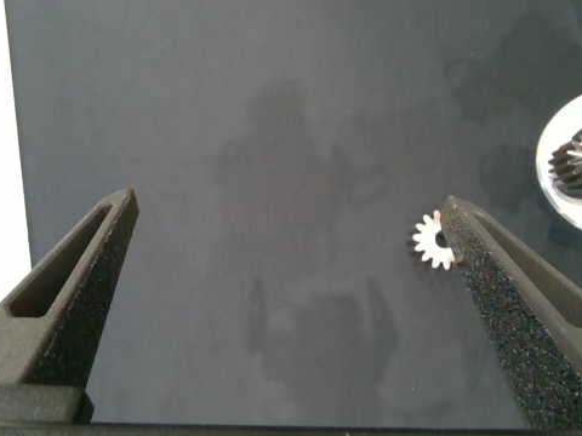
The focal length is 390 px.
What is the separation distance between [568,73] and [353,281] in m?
0.280

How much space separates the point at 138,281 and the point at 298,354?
0.576 feet

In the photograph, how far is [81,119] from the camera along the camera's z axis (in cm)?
42.4

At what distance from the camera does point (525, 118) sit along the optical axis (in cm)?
38.5

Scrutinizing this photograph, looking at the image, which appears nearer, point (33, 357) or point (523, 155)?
point (33, 357)

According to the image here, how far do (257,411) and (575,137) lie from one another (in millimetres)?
370

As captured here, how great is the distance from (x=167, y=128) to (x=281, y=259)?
187 mm

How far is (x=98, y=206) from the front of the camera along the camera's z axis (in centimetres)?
10.4

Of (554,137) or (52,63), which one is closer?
(554,137)

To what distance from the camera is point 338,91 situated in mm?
405

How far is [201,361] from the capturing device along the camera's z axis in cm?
37.4

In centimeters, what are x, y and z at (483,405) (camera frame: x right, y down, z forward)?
(16.3, 16.0, 34.8)

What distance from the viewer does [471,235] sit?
11.2 cm

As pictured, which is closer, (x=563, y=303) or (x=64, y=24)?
(x=563, y=303)

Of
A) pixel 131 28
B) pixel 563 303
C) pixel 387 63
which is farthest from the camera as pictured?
pixel 131 28

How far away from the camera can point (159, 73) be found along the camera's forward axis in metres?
0.425

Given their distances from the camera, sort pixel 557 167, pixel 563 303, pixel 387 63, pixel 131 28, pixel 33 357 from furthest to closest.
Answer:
pixel 131 28 > pixel 387 63 > pixel 557 167 > pixel 563 303 > pixel 33 357

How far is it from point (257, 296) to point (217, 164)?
0.141m

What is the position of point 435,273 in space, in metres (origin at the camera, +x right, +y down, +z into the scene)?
(0.130, 0.050, 0.369)

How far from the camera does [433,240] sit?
1.167ft

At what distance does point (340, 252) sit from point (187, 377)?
0.624ft

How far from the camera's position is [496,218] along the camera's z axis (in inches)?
14.69

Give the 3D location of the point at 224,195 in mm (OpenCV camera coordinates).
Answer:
(-68, -23, 397)
